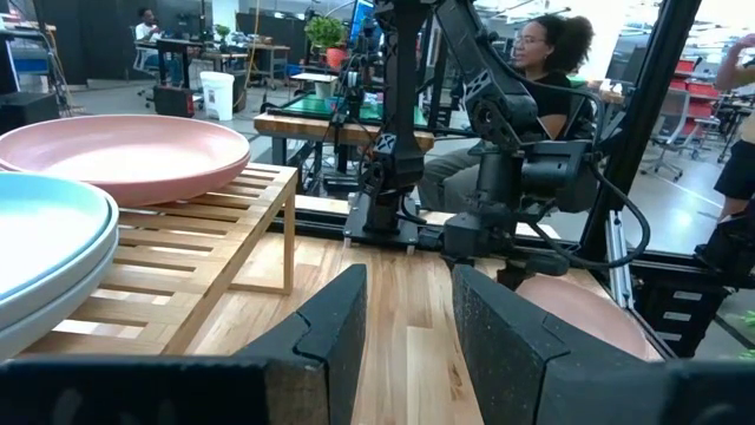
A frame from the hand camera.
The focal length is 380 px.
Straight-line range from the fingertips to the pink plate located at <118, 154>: 36.7 centimeters.
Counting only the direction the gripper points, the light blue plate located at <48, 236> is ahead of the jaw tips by 10.1 centimeters.
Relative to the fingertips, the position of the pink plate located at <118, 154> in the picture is higher.
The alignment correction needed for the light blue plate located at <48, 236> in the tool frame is 19.9 centimeters left and 3.0 centimeters down.
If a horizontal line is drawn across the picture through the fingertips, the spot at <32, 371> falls below it.
